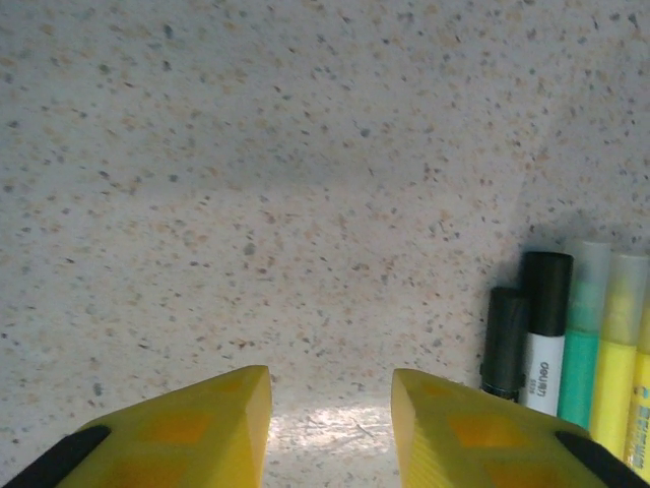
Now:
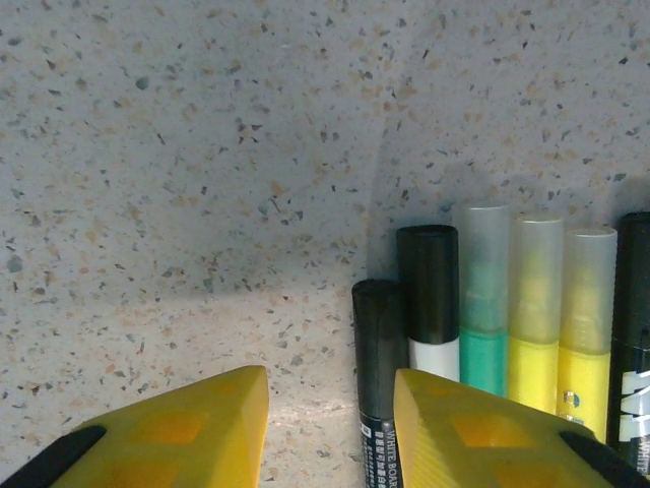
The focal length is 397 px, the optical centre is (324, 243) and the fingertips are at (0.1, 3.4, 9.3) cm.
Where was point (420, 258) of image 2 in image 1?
[546, 274]
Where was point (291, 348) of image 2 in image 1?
[435, 333]
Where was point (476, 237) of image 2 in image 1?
[585, 263]
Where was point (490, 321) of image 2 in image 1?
[588, 325]
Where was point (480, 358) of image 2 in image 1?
[579, 351]
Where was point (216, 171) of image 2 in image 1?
[405, 198]
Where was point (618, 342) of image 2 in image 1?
out of view
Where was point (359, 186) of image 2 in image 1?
[500, 219]
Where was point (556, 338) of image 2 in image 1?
[635, 342]
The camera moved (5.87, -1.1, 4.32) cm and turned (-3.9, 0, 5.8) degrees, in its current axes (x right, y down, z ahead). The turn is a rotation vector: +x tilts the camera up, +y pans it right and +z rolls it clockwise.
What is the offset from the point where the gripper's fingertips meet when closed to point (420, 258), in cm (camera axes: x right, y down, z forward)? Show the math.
Match in image 1: (546, 274)
Lens distortion: small
Corrected for the turn = (546, 274) rotated by (3.9, 0, -5.8) degrees = (546, 224)
Disparity in x = 546 - 420 = 126 px
Pixels from centre = 546 - 324 = 222 px
Depth = (focal length × move right - pixels from centre × move ahead) / disparity = (397 × 5.87 - 222 × 4.32) / 126 = (2330.39 - 959.04) / 126 = 1371.35 / 126 = 10.9 cm
Right of the camera = (x - centre x) × depth / focal length = (420 - 324) × 10.9 / 397 = 2.6 cm
Down from the camera = (y - centre y) × depth / focal length = (258 - 243) × 10.9 / 397 = 0.4 cm
Offset = (right, down, depth) - fingertips = (2.6, 0.4, 10.9) - (0.1, 3.4, 9.3) = (2.5, -3.0, 1.6) cm
Between the fingers? no
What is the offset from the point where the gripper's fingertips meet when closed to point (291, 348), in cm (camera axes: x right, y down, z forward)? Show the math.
Match in image 1: (435, 333)
Lens distortion: small
Corrected for the turn = (435, 333) rotated by (3.9, 0, -5.8) degrees = (441, 294)
Disparity in x = 441 - 291 = 150 px
Pixels from centre = 441 - 324 = 117 px
Depth = (focal length × move right - pixels from centre × move ahead) / disparity = (397 × 5.87 - 117 × 4.32) / 150 = (2330.39 - 505.44) / 150 = 1824.95 / 150 = 12.2 cm
Right of the camera = (x - centre x) × depth / focal length = (291 - 324) × 12.2 / 397 = -1.0 cm
Down from the camera = (y - centre y) × depth / focal length = (348 - 243) × 12.2 / 397 = 3.2 cm
Offset = (right, down, depth) - fingertips = (-1.0, 3.2, 12.2) - (0.1, 3.4, 9.3) = (-1.1, -0.2, 2.9) cm
Between the fingers? no
